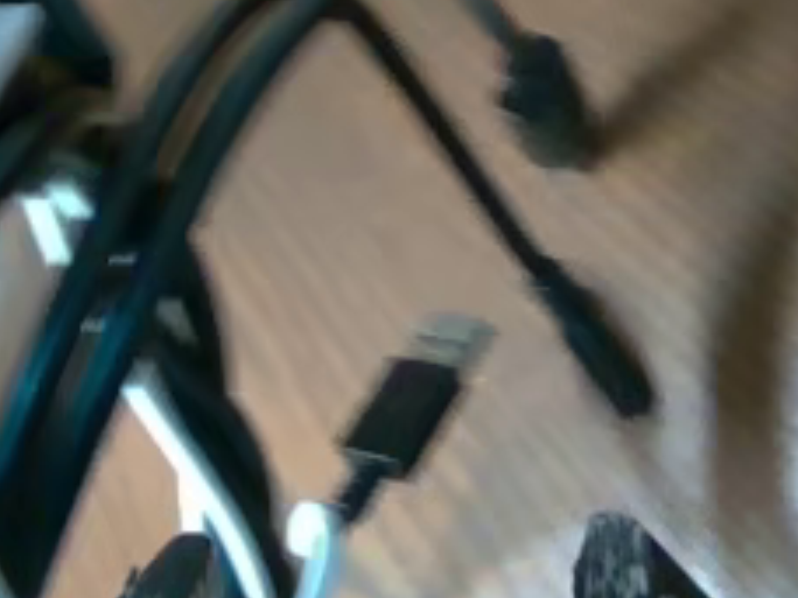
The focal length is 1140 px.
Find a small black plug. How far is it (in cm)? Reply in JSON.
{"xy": [540, 96], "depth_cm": 21.4}
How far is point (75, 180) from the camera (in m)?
0.131
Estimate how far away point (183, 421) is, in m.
0.139
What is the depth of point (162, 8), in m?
0.363
